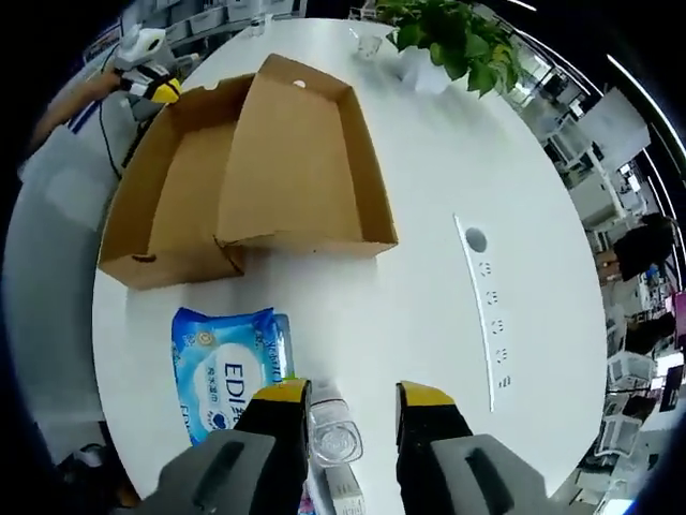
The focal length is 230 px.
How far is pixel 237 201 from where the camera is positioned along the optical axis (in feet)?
0.518

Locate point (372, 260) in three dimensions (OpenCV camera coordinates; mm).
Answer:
(23, -17, 257)

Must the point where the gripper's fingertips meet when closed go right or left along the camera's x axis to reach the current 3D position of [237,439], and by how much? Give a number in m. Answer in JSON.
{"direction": "left", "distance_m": 0.045}

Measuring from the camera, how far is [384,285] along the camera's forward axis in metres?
0.252

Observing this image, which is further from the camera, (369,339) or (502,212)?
(502,212)

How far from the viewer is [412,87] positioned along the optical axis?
0.410 metres

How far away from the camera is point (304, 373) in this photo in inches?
8.29

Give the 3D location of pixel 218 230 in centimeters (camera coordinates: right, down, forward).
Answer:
(-9.8, -3.3, 14.2)

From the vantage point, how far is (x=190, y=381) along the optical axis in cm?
15.9

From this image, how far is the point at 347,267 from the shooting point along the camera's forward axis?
0.250 meters

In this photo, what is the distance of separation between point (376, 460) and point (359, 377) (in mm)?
109

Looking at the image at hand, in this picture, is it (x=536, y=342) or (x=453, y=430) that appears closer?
(x=453, y=430)

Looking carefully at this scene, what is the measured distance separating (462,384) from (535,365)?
169 mm

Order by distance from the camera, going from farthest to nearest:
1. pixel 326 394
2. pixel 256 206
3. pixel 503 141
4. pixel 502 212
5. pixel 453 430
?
pixel 503 141, pixel 502 212, pixel 326 394, pixel 256 206, pixel 453 430

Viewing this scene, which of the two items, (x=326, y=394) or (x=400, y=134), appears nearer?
(x=326, y=394)

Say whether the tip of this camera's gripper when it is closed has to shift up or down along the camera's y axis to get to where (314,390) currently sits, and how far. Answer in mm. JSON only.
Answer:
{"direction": "down", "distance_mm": 61}

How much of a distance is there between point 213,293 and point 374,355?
7.35 inches

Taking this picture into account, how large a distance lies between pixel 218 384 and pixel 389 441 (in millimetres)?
189

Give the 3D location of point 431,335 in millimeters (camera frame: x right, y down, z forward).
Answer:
(91, 69, 246)

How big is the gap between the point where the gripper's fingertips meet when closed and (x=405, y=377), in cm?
12.4

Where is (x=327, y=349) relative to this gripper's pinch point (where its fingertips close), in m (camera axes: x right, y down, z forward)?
(-0.037, 0.020, 0.094)

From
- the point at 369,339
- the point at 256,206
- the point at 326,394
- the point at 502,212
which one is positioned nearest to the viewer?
the point at 256,206

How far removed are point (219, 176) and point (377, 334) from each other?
28.8 centimetres

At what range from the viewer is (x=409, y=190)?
0.977 feet

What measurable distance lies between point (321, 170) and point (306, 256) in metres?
0.101

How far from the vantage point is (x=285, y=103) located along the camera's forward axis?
22.8 centimetres

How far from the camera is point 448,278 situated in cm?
27.0
